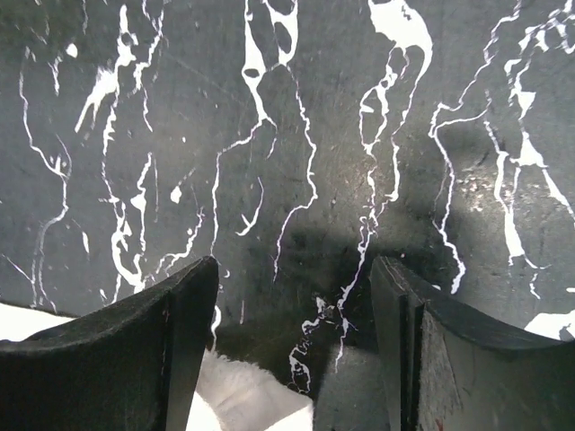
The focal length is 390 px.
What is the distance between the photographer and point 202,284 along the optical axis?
5.18 inches

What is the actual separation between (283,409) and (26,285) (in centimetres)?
15.8

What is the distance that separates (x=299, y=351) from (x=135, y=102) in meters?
0.139

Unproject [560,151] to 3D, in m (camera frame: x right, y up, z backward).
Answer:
(0.099, 0.023, -0.134)

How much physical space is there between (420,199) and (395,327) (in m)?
0.062

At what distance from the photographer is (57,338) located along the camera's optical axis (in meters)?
0.073

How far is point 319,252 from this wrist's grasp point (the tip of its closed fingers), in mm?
21

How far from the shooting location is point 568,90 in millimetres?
132

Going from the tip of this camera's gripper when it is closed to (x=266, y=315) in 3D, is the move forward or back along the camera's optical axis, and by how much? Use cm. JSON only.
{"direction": "forward", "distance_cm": 2.8}

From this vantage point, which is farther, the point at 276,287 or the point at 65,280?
the point at 65,280

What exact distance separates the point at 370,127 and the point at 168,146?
9.4 cm

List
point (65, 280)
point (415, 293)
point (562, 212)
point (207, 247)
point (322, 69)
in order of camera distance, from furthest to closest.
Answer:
point (65, 280)
point (207, 247)
point (322, 69)
point (562, 212)
point (415, 293)

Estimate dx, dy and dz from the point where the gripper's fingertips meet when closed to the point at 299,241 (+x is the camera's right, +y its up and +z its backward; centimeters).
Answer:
(0.3, 0.7, -2.0)

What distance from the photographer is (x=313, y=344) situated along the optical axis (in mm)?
171

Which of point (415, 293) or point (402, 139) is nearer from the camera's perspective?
point (415, 293)

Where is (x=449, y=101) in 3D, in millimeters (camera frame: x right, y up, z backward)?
(62, 44, -145)

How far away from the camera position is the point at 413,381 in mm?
90

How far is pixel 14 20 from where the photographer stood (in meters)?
0.209

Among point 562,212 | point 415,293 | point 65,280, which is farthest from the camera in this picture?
point 65,280

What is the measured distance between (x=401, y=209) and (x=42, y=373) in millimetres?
130

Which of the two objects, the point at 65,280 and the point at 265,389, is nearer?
the point at 265,389

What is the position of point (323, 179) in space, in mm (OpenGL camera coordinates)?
(16, 15, -164)

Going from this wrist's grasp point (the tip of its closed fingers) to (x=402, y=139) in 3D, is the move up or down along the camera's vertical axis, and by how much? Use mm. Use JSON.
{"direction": "up", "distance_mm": 49}

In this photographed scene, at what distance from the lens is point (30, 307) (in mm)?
223

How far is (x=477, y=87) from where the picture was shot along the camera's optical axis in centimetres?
14.2

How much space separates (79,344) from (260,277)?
112mm

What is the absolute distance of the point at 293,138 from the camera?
0.167 metres
